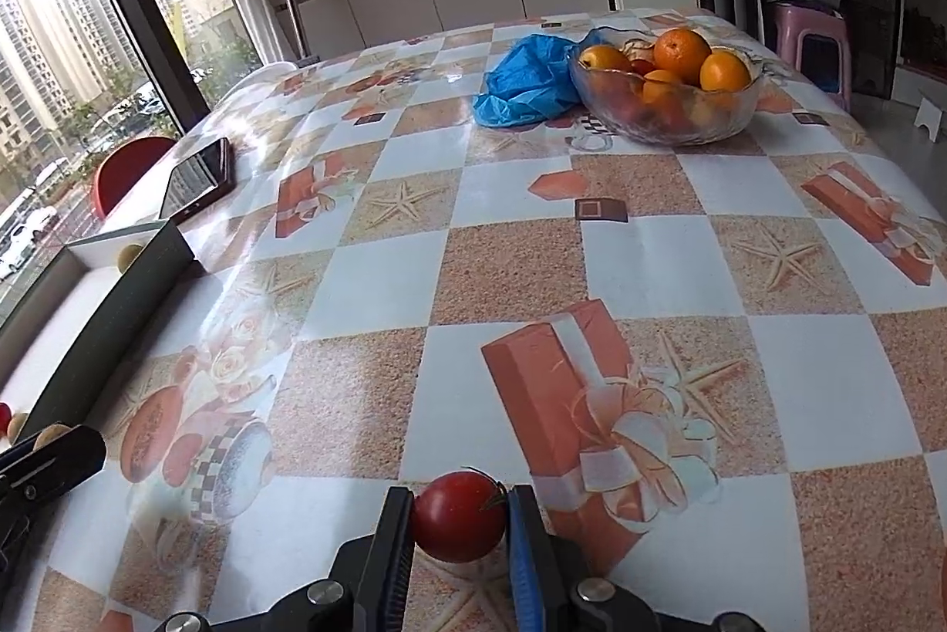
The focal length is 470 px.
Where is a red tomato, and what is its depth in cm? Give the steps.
Pixel: (458, 512)
Opposite edges: (458, 471), (458, 562)
Size in the image = 562 - 471 = 91 px
Actual size: about 2.2 cm
Distance = focal length * actual size / size in the image = 470 * 2.2 / 91 = 11.4 cm
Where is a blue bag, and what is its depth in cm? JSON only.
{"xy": [530, 87], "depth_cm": 27.5}
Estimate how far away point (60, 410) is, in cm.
19.6
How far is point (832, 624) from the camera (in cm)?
9.0
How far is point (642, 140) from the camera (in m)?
0.24
